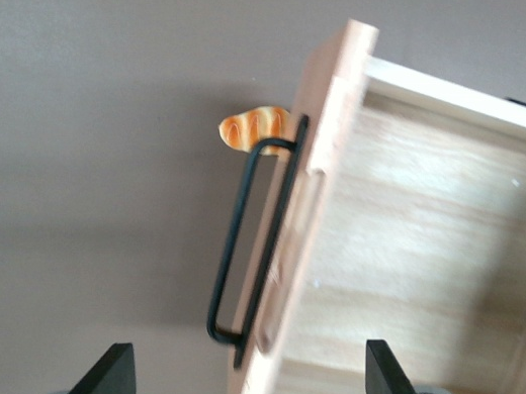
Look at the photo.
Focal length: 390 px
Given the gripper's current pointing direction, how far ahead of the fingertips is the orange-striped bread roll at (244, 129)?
approximately 354 millimeters
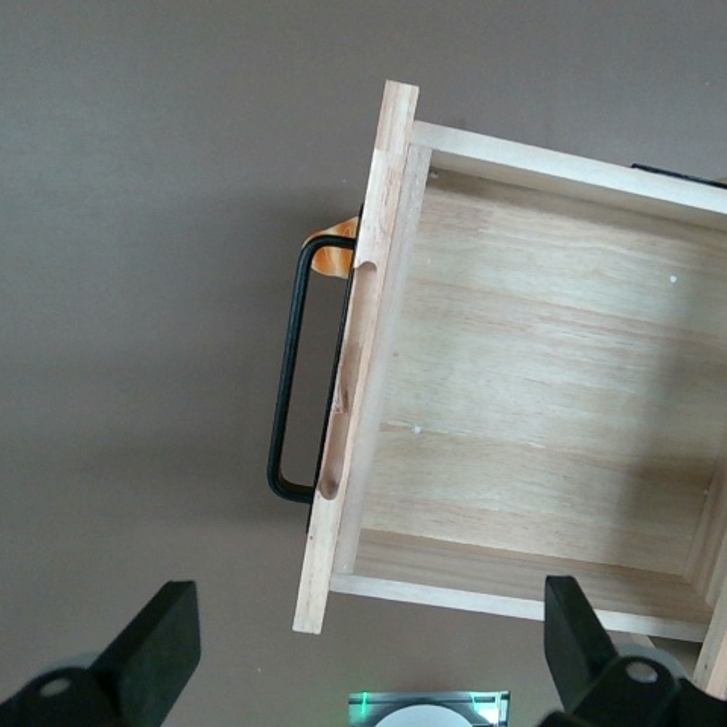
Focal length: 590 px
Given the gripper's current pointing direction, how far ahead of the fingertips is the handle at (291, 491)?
approximately 234 millimeters
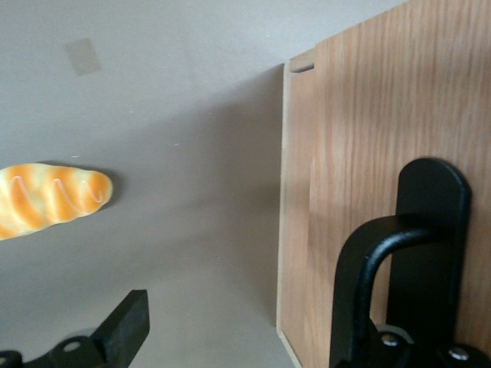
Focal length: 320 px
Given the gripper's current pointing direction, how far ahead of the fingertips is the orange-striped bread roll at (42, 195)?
approximately 117 millimeters
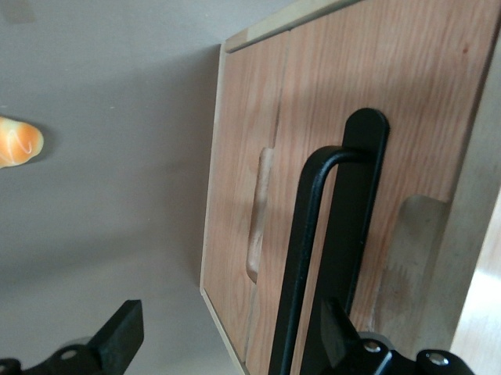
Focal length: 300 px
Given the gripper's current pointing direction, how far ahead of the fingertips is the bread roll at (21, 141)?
approximately 142 millimeters
